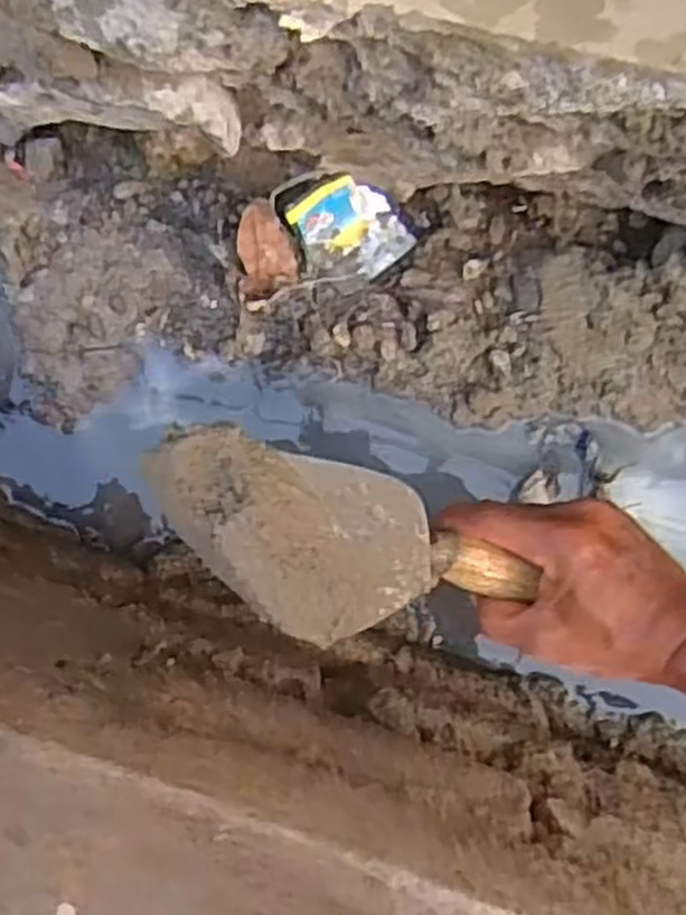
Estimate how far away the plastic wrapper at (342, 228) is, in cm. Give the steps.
Endpoints: (271, 195), (416, 244)
Actual size ≈ 12.2 cm
Size in the image = √((416 - 271)² + (244 - 195)²) = 153 px
Focal length ≈ 900 px
Distance = focal length × actual size / size in the image = 900 × 12.2 / 153 = 71.8 cm
